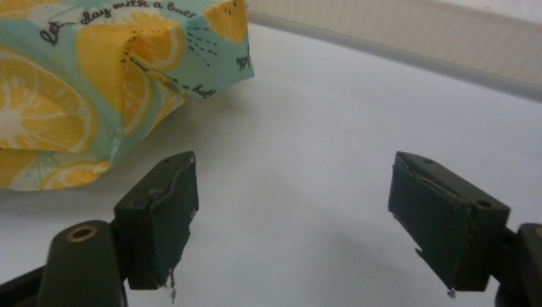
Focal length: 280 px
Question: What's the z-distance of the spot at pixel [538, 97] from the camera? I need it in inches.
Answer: 6.7 inches.

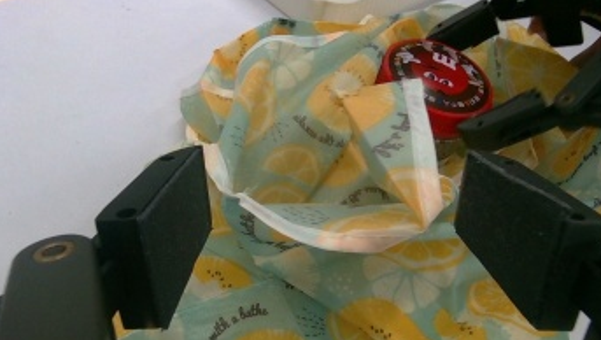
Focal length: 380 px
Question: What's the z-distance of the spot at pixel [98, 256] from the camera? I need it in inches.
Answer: 2.8 inches.

